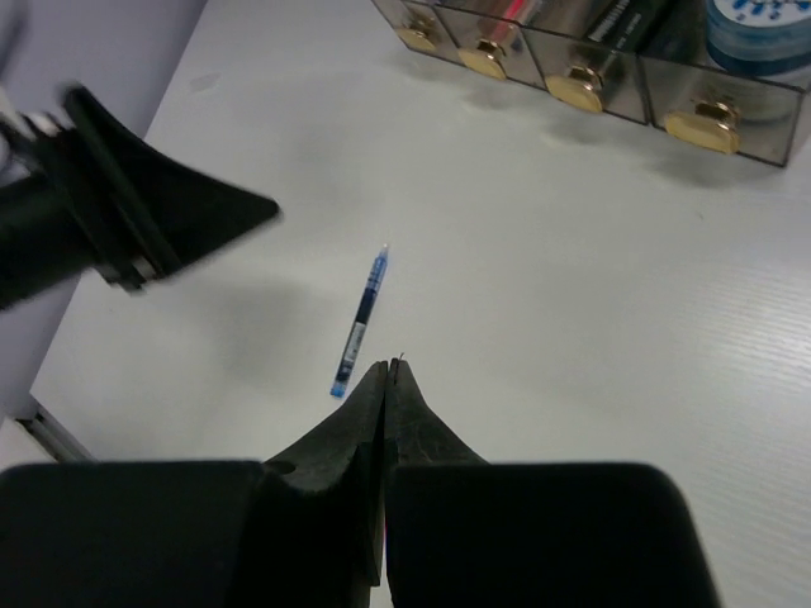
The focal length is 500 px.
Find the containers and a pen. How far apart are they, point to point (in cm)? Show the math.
Containers: at (693, 126), depth ≈ 26.1 cm
Pen: at (360, 323), depth ≈ 38.5 cm
Offset in the image plane ≈ 21.6 cm
Depth offset = 38.5 - 26.1 = 12.4 cm
Straight-line distance = sqrt(offset in the image plane^2 + depth offset^2) = sqrt(21.6^2 + 12.4^2) = 24.9 cm
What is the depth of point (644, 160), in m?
0.31
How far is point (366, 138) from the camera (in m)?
0.44
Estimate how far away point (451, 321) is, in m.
0.35
